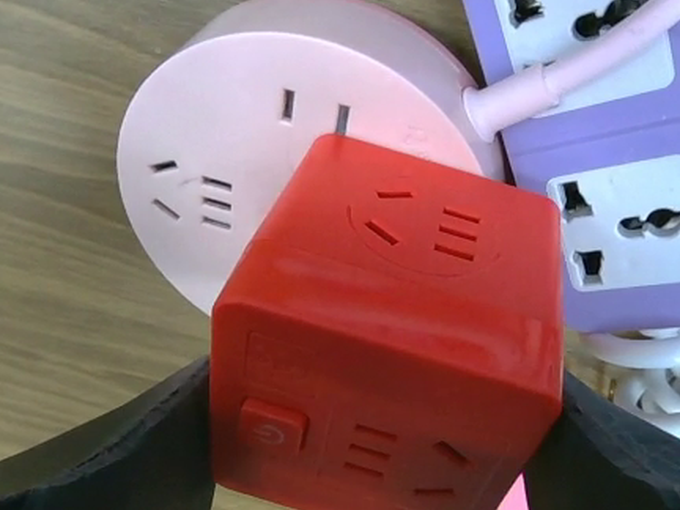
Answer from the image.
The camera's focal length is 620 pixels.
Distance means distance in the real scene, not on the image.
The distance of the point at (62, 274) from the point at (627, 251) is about 18.6 centimeters.
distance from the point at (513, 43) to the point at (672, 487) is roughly 11.1 centimeters
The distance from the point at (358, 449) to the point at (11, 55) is 16.1 centimeters.
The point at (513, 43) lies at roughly 14.6 centimeters from the camera.
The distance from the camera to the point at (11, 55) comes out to 19.7 centimeters.
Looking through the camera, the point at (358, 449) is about 11.9 centimeters away.
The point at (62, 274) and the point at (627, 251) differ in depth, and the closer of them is the point at (627, 251).
